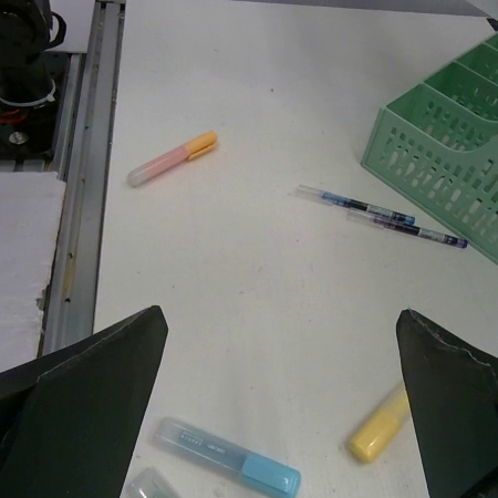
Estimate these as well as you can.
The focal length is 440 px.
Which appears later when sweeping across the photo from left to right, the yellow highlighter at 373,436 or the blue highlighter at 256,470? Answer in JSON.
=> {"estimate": "the yellow highlighter"}
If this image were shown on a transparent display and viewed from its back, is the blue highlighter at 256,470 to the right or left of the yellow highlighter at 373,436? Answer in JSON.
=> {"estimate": "right"}
